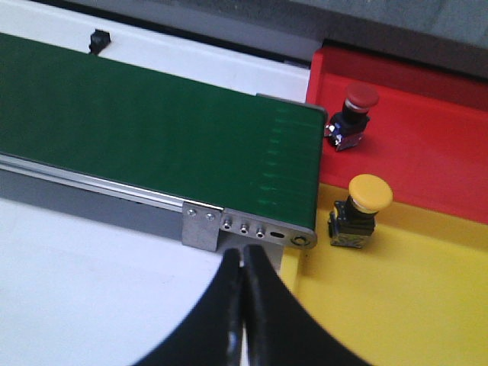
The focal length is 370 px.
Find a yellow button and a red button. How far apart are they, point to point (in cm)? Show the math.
Yellow button: pixel (364, 206), depth ≈ 31.8 cm
Red button: pixel (354, 110), depth ≈ 41.4 cm
Gap in the image plane ≈ 9.9 cm
Depth gap = 41.4 − 31.8 = 9.6 cm
Total distance = √(gap in the image plane² + depth gap²) = √(9.9² + 9.6²) = 13.8 cm
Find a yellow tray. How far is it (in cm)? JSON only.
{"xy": [396, 305], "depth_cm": 34.2}
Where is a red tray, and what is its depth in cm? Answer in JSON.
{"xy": [427, 145], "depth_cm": 48.6}
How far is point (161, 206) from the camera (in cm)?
31.7
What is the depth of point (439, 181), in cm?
44.7
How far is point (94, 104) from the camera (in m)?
0.361
